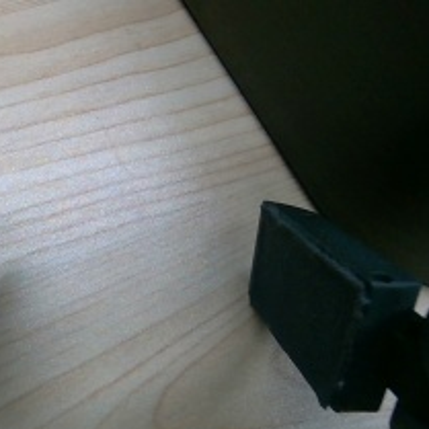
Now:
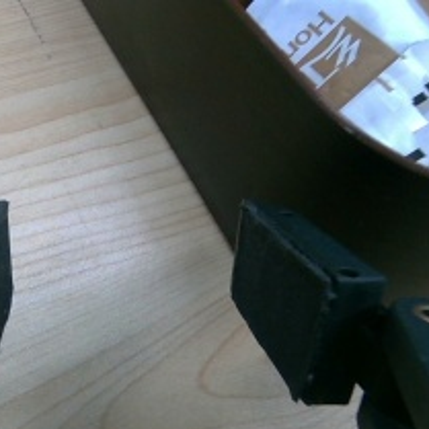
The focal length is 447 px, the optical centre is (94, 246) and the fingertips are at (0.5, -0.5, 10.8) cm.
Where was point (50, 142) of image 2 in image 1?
[77, 65]
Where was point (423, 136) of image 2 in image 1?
out of view
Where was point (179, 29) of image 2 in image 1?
out of view
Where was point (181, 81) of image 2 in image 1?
out of view
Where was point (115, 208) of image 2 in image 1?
[161, 147]
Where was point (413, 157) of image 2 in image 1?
out of view
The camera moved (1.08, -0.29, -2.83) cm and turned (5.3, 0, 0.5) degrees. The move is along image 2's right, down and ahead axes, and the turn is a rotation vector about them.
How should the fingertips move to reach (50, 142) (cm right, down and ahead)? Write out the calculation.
In image 1: (77, 65)
Lens distortion: small
With the camera's turn undone = (77, 65) rotated by (-5.3, 0, -0.5) degrees = (76, 112)
Disparity in y = 112 - 142 = -30 px
Pixels from centre = 112 - 246 = -134 px
Depth = (focal length * move down - pixels from centre * move ahead) / disparity = (447 * (-0.29) - (-134) * (-2.83)) / (-30) = (-129.63 - 379.22) / (-30) = -508.85 / (-30) = 17.0 cm
Right of the camera = (x - centre x) * depth / focal length = (50 - 94) * 17.0 / 447 = -1.7 cm
Down from the camera = (y - centre y) * depth / focal length = (142 - 246) * 17.0 / 447 = -4.0 cm
Offset = (right, down, depth) - fingertips = (-1.7, -4.0, 17.0) - (0.5, -0.5, 10.8) = (-2.2, -3.5, 6.2) cm
Would closing now pinch that exact spot? no
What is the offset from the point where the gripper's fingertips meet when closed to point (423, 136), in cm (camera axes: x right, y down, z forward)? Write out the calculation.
In image 1: out of view, so can't triangulate
Depth ≈ 12.1 cm
Right of the camera = (x - centre x) * depth / focal length = (423 - 94) * 12.1 / 447 = 8.9 cm
Down from the camera = (y - centre y) * depth / focal length = (136 - 246) * 12.1 / 447 = -3.0 cm
Offset = (right, down, depth) - fingertips = (8.9, -3.0, 12.1) - (0.5, -0.5, 10.8) = (8.4, -2.5, 1.3) cm
Would closing now pinch that exact spot? no
